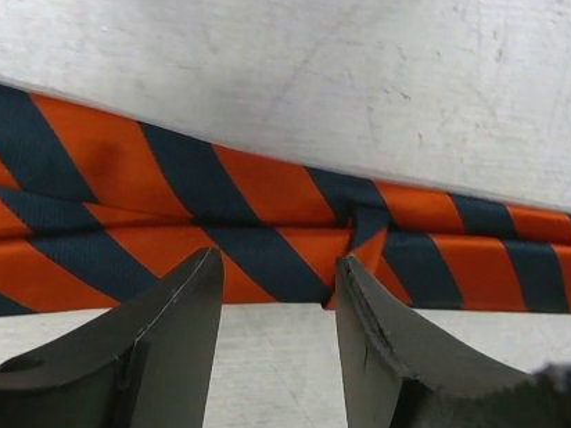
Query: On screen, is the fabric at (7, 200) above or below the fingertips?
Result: above
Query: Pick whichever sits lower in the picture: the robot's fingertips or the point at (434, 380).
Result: the point at (434, 380)
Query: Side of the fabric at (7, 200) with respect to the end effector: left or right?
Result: left
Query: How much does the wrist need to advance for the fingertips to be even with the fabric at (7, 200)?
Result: around 2.9 centimeters
